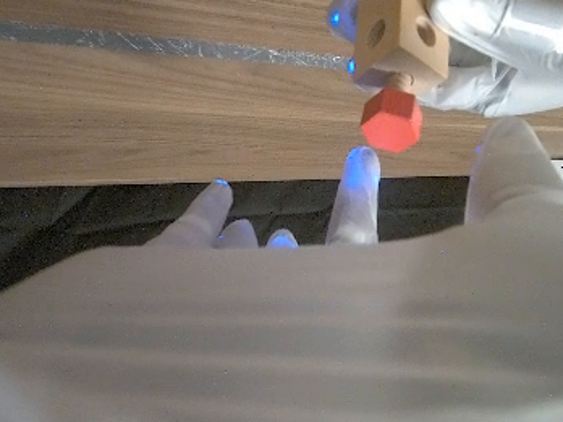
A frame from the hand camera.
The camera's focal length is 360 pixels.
depth reading for the surface at (448, 186):
72cm
the surface at (194, 135) distance from the surface at (12, 50):
18cm
the surface at (222, 172) or the surface at (12, 50) farther away:
The surface at (222, 172)
depth order the surface at (290, 96) vs the surface at (86, 199) - farther:
The surface at (86, 199)
the surface at (115, 107) z distance from camera:
38cm
the surface at (194, 135) depth (from camera):
44cm
